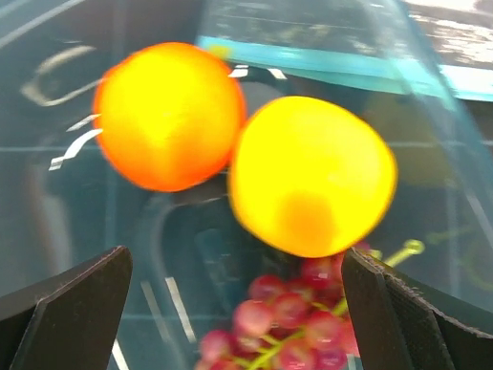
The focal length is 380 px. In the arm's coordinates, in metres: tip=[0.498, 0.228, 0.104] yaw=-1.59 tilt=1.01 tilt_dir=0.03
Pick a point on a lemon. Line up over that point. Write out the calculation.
Lemon: pixel (311, 172)
Spot straight below the gripper: (247, 262)
Offset right in the picture: about 0.032 m
Offset up in the picture: about 0.038 m
Picture right, in the arm's axes = (cos(yaw), sin(yaw)) = (cos(-1.59), sin(-1.59)) = (-0.019, -1.000)
Picture up, in the arm's axes = (-sin(yaw), cos(yaw)) = (1.000, -0.019)
Move = offset right * picture right + offset up * picture up = 0.032 * (-0.019, -1.000) + 0.038 * (1.000, -0.019) = (0.037, -0.033) m
New position = tip + move = (0.498, 0.228) + (0.037, -0.033) = (0.535, 0.195) m
Distance to move = sqrt(0.037^2 + (-0.033)^2) = 0.050 m
Lined up already (within 0.02 m)? 0.050 >= 0.02, so no
